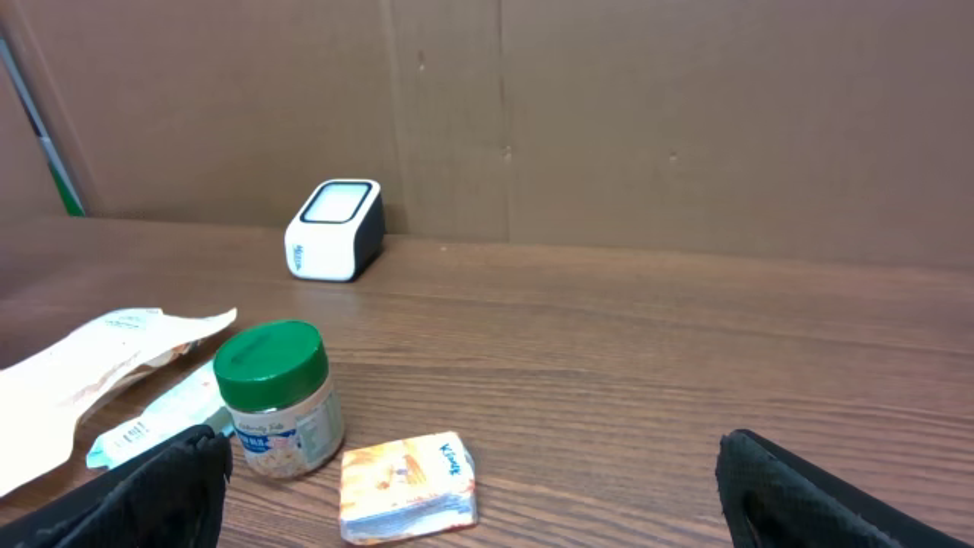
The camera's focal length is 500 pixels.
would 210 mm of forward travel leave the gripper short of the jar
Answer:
No.
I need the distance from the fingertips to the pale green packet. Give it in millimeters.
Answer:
343 mm in a straight line.
